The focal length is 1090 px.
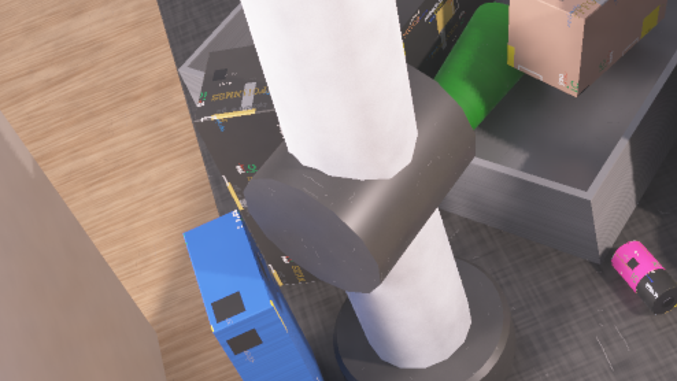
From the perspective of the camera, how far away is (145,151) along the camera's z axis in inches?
76.82

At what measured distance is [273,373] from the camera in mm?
688

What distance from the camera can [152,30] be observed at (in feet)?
7.160

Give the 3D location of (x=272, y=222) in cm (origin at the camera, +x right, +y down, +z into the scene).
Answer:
(-4.0, 1.9, 65.4)

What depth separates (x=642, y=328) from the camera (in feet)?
2.507

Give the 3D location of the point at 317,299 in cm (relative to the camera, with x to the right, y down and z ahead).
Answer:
(-1.7, 8.5, 85.8)

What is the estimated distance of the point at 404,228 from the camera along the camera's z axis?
24.40 inches

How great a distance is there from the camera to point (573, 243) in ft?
2.647

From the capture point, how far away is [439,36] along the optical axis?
957 millimetres

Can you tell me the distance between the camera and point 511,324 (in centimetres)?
76.8

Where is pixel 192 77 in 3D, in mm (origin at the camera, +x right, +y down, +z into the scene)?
(-129, -100, 965)

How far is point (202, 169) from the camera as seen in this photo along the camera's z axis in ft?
6.174
